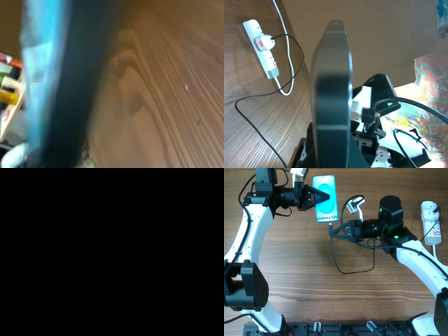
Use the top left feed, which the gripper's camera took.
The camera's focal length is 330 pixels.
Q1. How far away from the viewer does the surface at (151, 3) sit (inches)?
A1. It's about 27.8 inches away.

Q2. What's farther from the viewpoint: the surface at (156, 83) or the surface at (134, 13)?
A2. My answer is the surface at (134, 13).

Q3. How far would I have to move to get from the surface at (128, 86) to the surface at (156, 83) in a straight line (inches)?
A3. I'd say 3.6 inches.

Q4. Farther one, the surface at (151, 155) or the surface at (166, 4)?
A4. The surface at (166, 4), it's more distant.

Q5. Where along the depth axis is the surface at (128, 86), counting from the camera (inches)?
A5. 25.9 inches.

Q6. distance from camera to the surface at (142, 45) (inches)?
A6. Its depth is about 26.5 inches.

